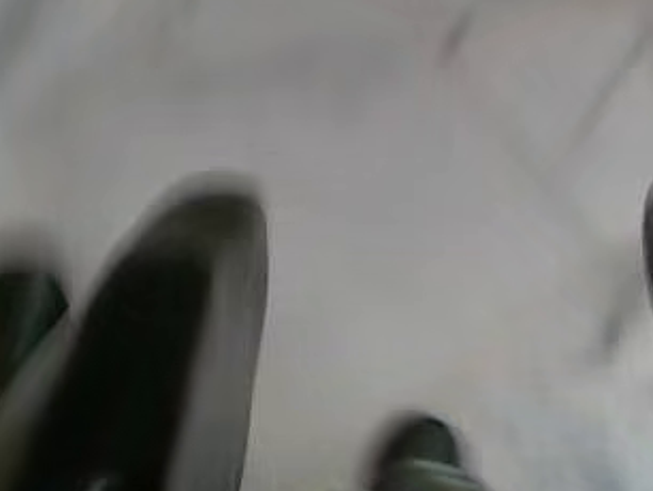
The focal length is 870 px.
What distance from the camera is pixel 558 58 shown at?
70.2 cm

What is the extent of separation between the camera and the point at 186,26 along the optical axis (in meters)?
0.72

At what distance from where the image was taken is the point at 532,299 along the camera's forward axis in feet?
2.12

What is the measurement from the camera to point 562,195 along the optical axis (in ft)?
2.17

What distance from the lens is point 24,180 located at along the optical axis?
27.82 inches

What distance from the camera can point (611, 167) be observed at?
0.67 meters

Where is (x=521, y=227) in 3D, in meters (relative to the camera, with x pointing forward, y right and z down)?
(0.656, 0.148, -0.014)

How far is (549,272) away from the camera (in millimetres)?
648

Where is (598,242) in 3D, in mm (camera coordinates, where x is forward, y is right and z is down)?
(651, 205, -3)

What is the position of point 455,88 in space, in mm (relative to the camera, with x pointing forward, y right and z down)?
(694, 105, -128)

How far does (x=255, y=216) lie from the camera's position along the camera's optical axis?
9.4cm

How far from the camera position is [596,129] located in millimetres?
678

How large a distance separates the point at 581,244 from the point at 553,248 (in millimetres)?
21
